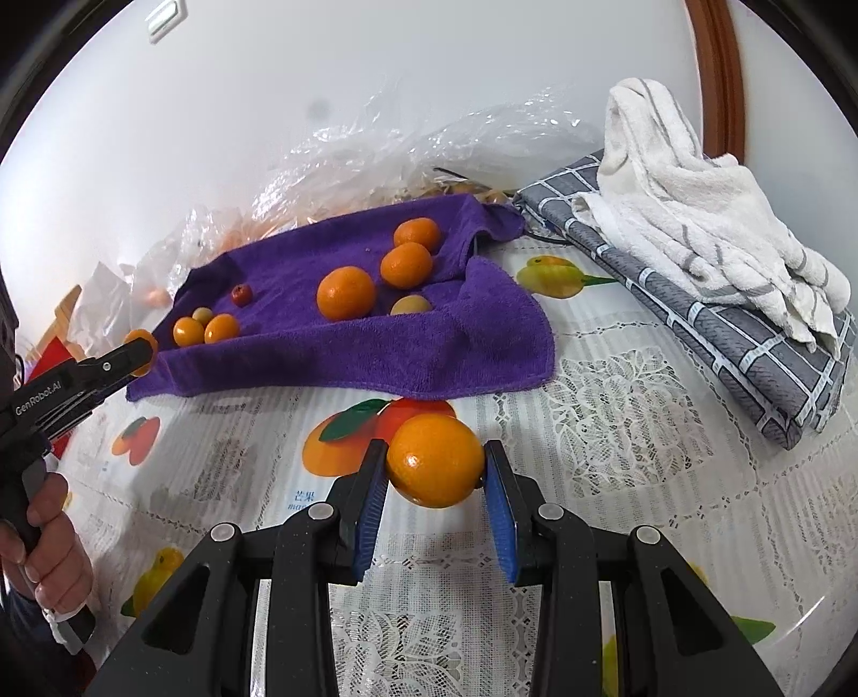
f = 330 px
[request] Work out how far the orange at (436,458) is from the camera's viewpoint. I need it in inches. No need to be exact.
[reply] Depth: 4 inches.
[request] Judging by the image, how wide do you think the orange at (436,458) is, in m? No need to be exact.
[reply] Something like 0.03 metres.
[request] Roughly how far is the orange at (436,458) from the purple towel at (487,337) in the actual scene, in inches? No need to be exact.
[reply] Approximately 3 inches.
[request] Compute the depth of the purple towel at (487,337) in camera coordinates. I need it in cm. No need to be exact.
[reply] It's roughly 16 centimetres from the lens.
